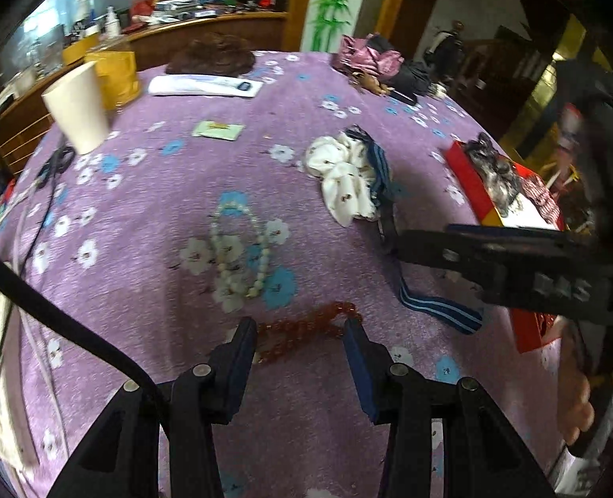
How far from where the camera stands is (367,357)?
0.086 m

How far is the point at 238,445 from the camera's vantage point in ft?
0.328

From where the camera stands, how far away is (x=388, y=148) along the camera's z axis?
0.256m

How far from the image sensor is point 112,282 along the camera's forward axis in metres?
0.131

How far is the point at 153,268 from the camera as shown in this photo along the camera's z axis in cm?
14.2

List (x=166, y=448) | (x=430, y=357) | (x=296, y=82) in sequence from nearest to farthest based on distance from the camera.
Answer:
(x=166, y=448), (x=430, y=357), (x=296, y=82)

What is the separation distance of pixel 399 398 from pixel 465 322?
0.117 metres

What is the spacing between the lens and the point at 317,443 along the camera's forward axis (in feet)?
0.353

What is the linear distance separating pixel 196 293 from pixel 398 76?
1.618 feet

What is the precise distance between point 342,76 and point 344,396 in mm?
466

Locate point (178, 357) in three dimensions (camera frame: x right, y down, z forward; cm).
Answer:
(-7.5, 6.3, 11.9)

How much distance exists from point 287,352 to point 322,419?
4.6 centimetres

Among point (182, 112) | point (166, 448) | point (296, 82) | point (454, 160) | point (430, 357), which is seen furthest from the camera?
point (296, 82)

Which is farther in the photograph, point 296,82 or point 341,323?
point 296,82

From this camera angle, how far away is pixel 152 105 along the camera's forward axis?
243 millimetres

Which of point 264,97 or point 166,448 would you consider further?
point 264,97

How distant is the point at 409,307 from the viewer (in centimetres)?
16.0

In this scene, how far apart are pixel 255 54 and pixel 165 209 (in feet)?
1.326

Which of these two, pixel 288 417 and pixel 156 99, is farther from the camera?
pixel 156 99

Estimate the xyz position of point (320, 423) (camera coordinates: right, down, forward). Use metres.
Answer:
(0.008, 0.100, 0.114)

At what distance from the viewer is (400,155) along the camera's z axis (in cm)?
25.2

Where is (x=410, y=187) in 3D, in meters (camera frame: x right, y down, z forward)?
(0.105, -0.063, 0.226)

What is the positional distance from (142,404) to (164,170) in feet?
0.633
